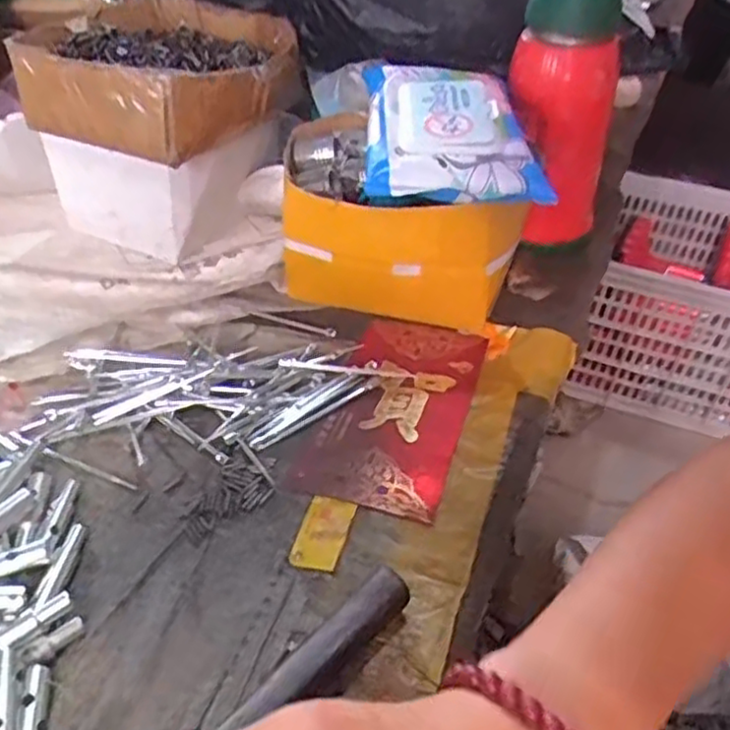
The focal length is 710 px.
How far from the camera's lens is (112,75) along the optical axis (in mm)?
462

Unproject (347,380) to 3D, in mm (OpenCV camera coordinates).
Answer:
(-11, 10, 458)

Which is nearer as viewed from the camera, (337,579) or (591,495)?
(337,579)

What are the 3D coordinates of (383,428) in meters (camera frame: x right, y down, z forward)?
(0.011, 0.038, 0.432)

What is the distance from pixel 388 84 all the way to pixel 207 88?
0.125m

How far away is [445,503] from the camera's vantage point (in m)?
0.393

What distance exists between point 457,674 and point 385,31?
47.6 centimetres

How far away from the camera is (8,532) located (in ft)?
1.207

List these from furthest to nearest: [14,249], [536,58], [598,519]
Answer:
[598,519], [14,249], [536,58]

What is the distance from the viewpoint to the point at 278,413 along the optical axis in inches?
17.33

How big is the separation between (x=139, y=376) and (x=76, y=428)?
0.048m

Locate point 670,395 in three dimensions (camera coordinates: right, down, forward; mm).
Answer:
(565, 57, 1321)

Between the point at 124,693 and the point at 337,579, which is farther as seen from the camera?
the point at 337,579

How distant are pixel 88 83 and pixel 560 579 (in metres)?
0.831

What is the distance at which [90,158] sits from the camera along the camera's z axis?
0.553 metres

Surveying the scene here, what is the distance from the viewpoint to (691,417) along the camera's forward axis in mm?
1335

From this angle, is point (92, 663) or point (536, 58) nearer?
point (92, 663)

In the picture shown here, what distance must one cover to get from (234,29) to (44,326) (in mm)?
285

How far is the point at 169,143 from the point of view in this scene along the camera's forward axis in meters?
0.473

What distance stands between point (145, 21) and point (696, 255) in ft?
4.702

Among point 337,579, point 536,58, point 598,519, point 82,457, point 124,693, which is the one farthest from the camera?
point 598,519

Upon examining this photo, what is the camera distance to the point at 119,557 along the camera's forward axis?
1.198ft

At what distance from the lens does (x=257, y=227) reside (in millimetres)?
616
